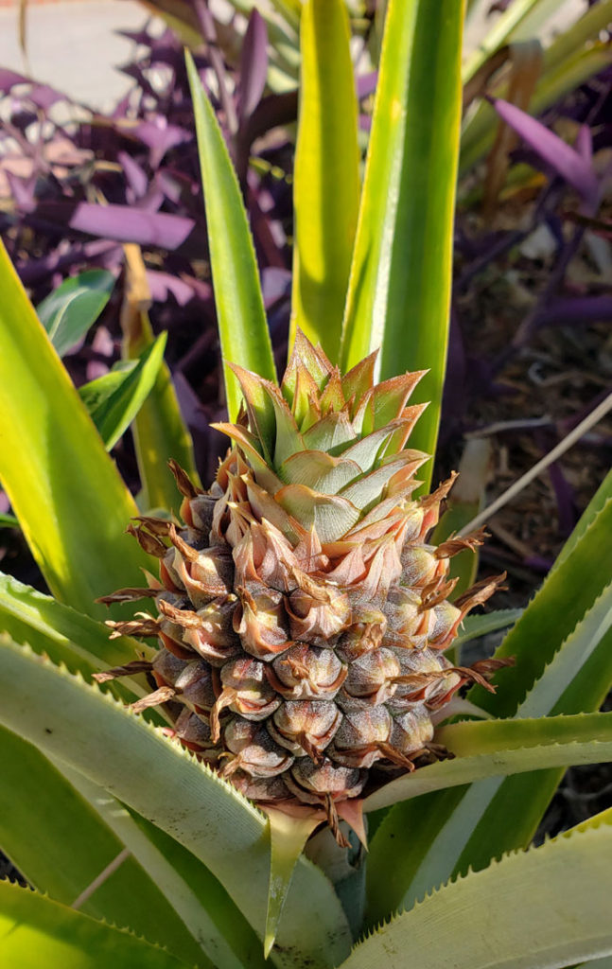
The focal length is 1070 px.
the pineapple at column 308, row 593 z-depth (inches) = 13.1
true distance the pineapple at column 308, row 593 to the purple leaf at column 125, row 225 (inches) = 14.1
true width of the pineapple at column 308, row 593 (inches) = 4.8
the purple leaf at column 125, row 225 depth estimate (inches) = 24.4
